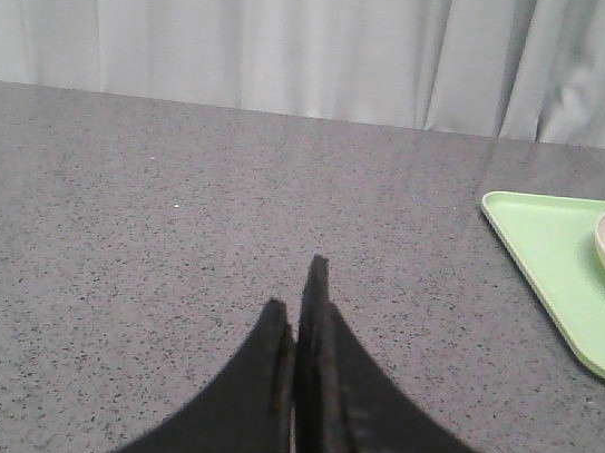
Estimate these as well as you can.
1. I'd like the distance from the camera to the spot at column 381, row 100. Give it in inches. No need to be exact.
Close to 30 in.
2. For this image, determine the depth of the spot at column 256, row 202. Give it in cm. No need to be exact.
Somewhere near 53 cm.
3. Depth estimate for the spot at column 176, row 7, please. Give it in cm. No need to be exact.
69 cm or so.
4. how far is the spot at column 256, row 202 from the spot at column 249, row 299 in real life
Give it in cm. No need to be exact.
About 15 cm apart.
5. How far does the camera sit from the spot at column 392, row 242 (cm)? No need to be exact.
That's 50 cm.
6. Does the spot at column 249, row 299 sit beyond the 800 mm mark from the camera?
No
